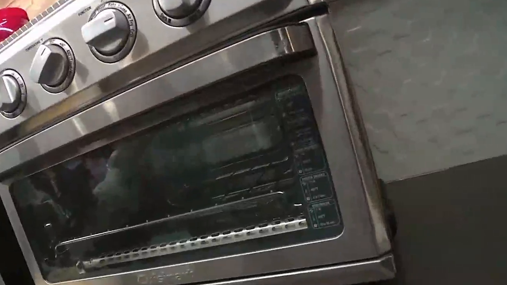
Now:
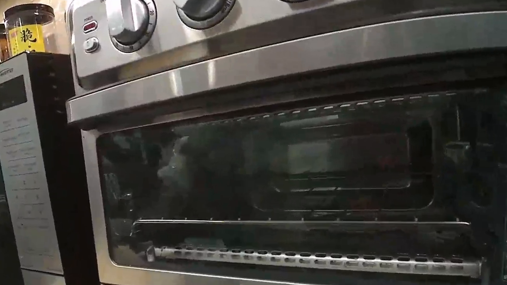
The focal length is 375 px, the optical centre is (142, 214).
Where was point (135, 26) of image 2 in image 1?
[11, 99]
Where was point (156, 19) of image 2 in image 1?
[26, 89]
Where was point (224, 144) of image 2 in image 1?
[99, 173]
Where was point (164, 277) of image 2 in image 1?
[87, 283]
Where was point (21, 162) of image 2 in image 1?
out of view
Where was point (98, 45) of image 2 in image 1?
out of view
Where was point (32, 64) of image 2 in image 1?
out of view
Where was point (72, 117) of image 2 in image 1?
out of view
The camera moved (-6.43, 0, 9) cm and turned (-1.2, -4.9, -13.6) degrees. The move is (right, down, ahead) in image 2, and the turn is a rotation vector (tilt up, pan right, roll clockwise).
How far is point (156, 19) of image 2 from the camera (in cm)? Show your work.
In image 1: (26, 89)
Lens distortion: too large to triangulate
Depth by eye ≈ 29.5 cm
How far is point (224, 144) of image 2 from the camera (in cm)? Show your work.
In image 1: (99, 173)
Lens distortion: small
Corrected for the turn = (99, 173) rotated by (1.2, 4.9, 13.6) degrees = (143, 160)
Parallax in x = 143 − 224 = -81 px
Pixels from centre = 143 − 142 = 1 px
Depth = (focal length × move right − pixels from centre × move ahead) / parallax = (375 × (-6.43) − 1 × 9) / (-81) = (-2411.25 − 9) / (-81) = -2420.25 / (-81) = 29.9 cm
